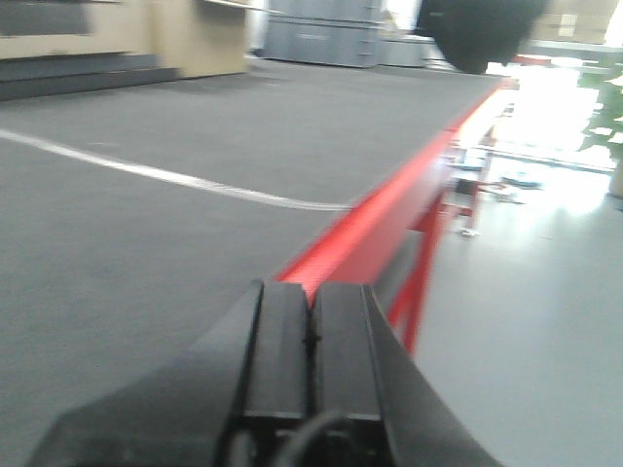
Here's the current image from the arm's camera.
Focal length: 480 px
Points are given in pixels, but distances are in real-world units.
| the spot at pixel <208, 251> → the spot at pixel <184, 382> length | 38 cm |
| estimated depth of the spot at pixel <153, 333> | 32 cm |
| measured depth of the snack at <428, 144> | snack not visible |
| the dark grey tabletop at <147, 244> z-depth | 46 cm |
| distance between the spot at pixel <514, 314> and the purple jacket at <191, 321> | purple jacket not visible |
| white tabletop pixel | not in frame |
